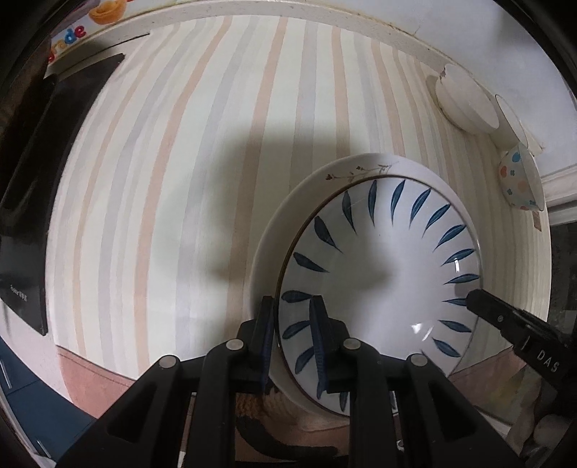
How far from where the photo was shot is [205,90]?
168 mm

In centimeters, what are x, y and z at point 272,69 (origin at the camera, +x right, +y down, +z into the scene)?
(-1.9, -18.7, 17.9)

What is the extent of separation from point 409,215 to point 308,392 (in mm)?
143

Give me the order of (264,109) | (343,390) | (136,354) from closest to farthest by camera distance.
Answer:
(343,390), (136,354), (264,109)

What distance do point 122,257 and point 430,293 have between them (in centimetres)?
25.5

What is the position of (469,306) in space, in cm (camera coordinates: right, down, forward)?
(15.1, 5.2, 13.5)

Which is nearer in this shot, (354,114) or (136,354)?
(136,354)

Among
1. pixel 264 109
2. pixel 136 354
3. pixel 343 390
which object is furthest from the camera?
pixel 264 109

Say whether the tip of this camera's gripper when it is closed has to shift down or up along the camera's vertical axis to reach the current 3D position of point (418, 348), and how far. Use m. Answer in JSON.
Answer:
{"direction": "down", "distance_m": 0.048}

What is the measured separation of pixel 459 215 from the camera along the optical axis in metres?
0.144

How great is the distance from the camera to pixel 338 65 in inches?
7.54

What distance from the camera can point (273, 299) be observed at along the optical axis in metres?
0.114

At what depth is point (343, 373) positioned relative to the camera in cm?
6.6

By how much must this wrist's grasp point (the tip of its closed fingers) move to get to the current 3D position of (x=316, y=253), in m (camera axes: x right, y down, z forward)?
(0.016, -0.030, 0.004)

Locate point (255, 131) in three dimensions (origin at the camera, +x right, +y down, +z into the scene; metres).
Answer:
(-0.029, -0.097, 0.170)

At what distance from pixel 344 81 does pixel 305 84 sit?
4.8 centimetres

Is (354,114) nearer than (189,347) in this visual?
No

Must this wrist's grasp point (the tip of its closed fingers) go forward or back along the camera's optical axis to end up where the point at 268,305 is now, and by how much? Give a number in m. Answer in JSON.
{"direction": "back", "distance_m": 0.025}

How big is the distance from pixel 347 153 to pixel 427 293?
13.8cm

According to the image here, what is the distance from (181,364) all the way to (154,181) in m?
0.150

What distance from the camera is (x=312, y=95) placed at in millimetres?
182

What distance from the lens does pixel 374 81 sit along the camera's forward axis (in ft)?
0.643

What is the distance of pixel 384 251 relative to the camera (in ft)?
0.491

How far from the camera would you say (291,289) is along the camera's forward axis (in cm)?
12.7

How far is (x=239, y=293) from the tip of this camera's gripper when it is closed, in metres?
0.045

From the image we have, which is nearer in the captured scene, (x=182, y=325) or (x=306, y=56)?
(x=182, y=325)

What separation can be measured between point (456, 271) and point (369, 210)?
3.95 inches
